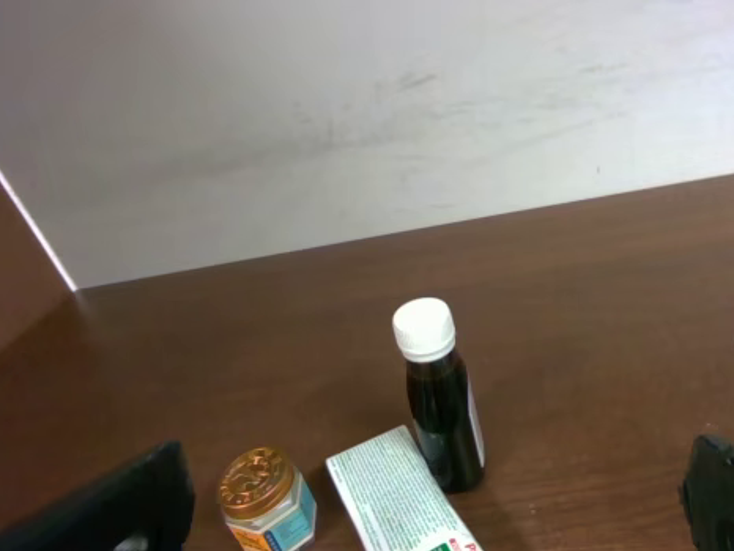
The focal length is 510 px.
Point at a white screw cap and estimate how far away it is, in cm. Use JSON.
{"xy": [426, 329], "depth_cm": 24.9}
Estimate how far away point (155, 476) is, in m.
0.084
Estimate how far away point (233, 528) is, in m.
0.263
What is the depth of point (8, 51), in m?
0.551
